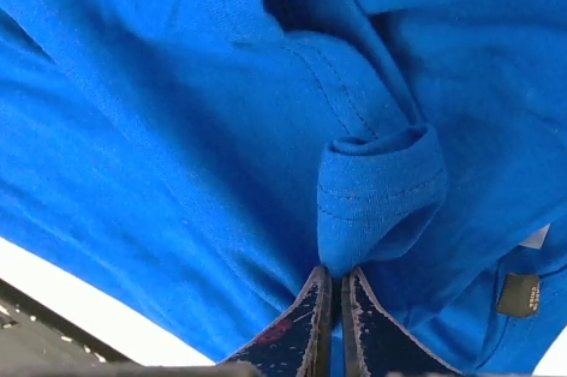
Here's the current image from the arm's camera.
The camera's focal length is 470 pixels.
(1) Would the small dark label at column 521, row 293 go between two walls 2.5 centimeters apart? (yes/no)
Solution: yes
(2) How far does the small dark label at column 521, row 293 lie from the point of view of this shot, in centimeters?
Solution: 16.0 centimeters
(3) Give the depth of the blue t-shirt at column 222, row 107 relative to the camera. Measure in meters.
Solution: 0.162 meters
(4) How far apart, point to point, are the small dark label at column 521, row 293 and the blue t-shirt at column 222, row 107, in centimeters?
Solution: 12.1 centimeters
